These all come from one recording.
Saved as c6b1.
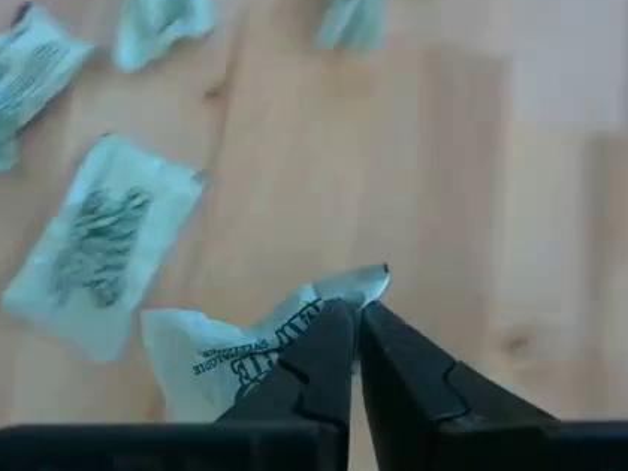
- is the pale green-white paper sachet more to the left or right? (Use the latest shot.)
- left
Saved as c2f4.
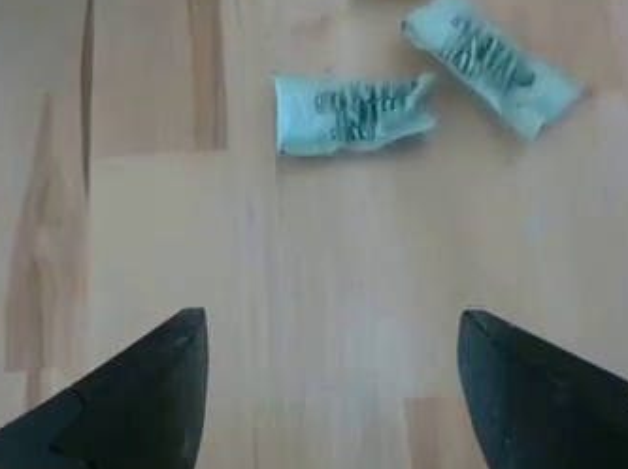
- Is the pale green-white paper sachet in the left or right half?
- right
